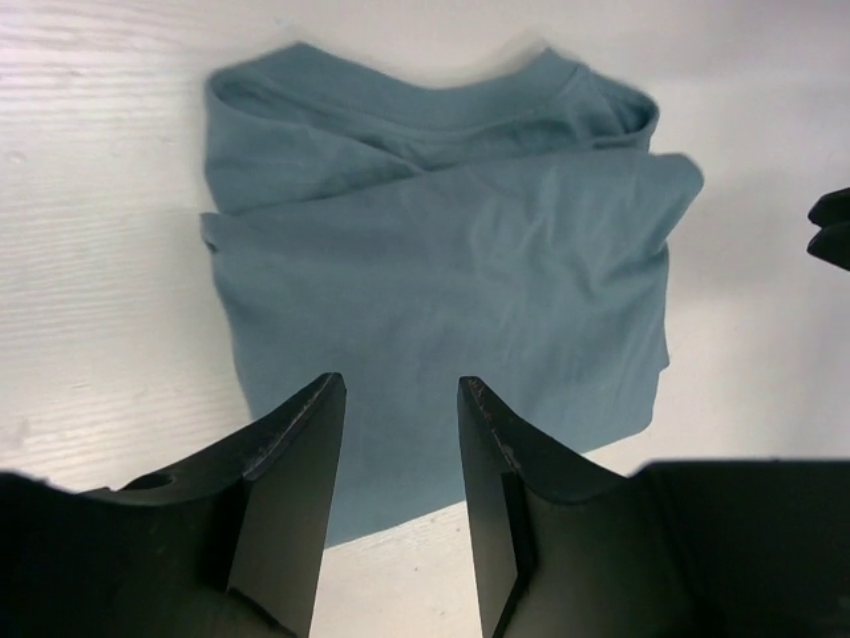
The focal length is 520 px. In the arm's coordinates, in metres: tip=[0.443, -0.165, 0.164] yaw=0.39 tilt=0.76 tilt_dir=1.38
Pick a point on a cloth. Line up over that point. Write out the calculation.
Cloth: at (408, 238)
Where the gripper would land: (289, 298)
Gap right in the picture ~ 0.064 m
Gap up in the picture ~ 0.028 m
Picture right, in the arm's axes = (cos(yaw), sin(yaw)) = (cos(0.39), sin(0.39)) = (0.925, 0.380)
Picture up, in the arm's axes = (-sin(yaw), cos(yaw)) = (-0.380, 0.925)
Move = gap right * picture right + gap up * picture up = 0.064 * (0.925, 0.380) + 0.028 * (-0.380, 0.925) = (0.049, 0.050) m
Target = tip + move = (0.443, -0.165) + (0.049, 0.050) = (0.492, -0.115) m
Length of the move = sqrt(0.049**2 + 0.050**2) = 0.070 m
Lined up to begin with (within 0.02 m)? 0.070 >= 0.02, so no
